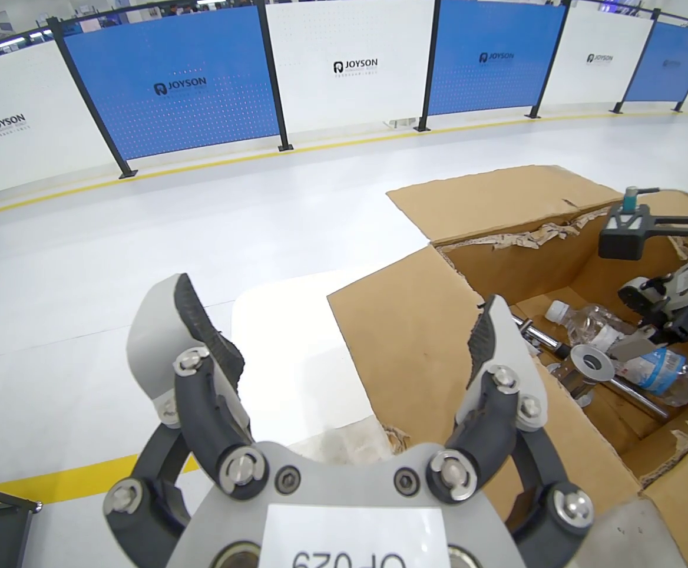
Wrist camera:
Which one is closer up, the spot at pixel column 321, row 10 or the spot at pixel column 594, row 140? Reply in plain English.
The spot at pixel column 321, row 10, I think.

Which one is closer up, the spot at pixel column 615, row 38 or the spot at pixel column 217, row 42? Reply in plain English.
The spot at pixel column 217, row 42, I think.

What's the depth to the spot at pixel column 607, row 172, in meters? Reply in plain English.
Maybe 2.22 meters.

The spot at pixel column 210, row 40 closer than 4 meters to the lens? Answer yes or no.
Yes

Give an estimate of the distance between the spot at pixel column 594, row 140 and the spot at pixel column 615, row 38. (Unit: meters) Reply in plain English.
They're about 1.43 meters apart.

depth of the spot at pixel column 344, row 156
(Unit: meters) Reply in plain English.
Roughly 2.49 meters.

